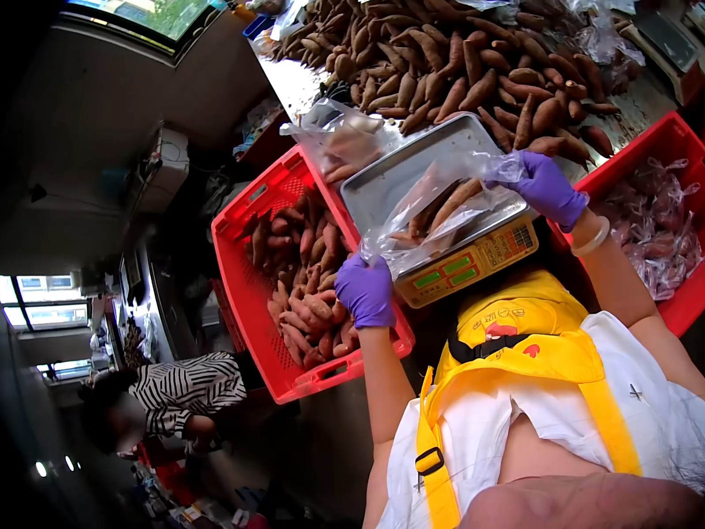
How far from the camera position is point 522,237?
0.484m

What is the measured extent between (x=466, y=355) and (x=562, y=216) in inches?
9.39

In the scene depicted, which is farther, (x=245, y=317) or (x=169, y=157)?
(x=169, y=157)

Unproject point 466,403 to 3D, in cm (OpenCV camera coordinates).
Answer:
(10.4, 13.4, 21.6)

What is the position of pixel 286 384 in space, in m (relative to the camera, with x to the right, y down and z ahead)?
(-0.208, 0.360, 0.750)

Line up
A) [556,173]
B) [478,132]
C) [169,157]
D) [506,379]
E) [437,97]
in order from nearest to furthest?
[506,379] → [556,173] → [478,132] → [437,97] → [169,157]

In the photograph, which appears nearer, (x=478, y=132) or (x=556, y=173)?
(x=556, y=173)

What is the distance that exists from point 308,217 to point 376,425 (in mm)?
676

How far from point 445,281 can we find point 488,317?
19.2cm

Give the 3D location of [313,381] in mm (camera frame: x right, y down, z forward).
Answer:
(-106, 293, 637)

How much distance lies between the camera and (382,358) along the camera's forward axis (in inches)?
14.84

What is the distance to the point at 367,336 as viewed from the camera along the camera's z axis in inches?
15.18

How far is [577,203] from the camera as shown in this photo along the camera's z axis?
0.745 ft

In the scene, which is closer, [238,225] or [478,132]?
[478,132]

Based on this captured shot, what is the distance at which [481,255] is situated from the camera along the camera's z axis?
51.5 centimetres

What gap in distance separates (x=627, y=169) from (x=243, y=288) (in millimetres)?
1250

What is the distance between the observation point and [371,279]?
392mm

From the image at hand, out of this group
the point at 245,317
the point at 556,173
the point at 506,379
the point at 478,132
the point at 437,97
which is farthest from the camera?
the point at 245,317

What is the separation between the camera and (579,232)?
24.4cm

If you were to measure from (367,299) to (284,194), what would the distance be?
0.573 m

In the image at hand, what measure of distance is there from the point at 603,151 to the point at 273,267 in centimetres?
107.0

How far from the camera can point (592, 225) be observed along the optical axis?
23.1 cm

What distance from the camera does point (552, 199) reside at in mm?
241
